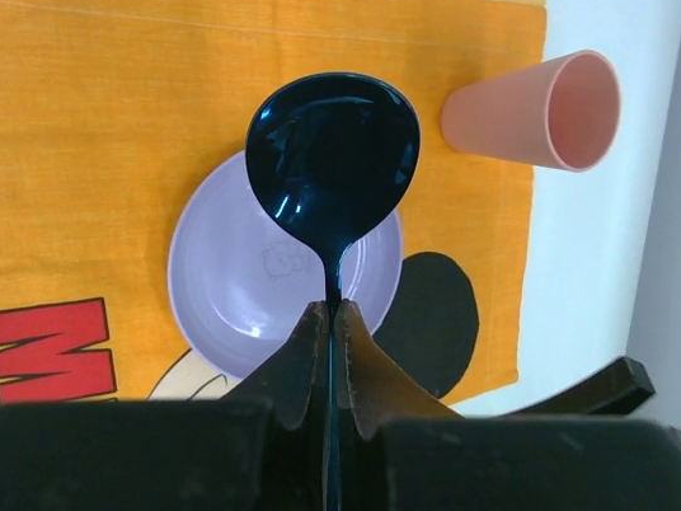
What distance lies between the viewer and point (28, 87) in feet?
0.982

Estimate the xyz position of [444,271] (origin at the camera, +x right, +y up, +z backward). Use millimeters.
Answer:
(103, -16, -500)

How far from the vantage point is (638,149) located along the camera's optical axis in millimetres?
625

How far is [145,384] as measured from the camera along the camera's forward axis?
1.232 feet

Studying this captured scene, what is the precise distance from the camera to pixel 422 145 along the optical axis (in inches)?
17.91

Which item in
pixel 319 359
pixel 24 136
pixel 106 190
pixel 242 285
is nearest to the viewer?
pixel 319 359

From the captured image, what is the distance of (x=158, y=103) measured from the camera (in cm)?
33.8

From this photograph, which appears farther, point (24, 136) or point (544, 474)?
point (24, 136)

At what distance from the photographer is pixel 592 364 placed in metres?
0.670

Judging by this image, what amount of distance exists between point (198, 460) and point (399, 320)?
0.462 meters

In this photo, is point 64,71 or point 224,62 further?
point 224,62

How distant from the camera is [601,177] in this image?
1.962 feet

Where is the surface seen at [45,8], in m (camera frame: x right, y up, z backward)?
(-0.182, 0.152, -0.295)

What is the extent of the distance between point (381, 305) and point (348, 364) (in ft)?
1.155

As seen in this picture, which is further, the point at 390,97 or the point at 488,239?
the point at 488,239

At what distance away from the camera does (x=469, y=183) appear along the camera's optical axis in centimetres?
49.2

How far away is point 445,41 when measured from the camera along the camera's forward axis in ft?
1.458

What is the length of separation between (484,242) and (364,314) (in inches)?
6.45

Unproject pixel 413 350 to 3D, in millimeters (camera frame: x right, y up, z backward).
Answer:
(73, -95, -502)

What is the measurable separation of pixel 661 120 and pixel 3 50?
71.0 cm

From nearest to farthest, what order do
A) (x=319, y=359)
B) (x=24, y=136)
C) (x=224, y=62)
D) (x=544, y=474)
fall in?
(x=544, y=474), (x=319, y=359), (x=24, y=136), (x=224, y=62)

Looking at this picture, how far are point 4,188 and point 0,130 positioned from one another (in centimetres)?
3.6

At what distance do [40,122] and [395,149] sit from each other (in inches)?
10.80
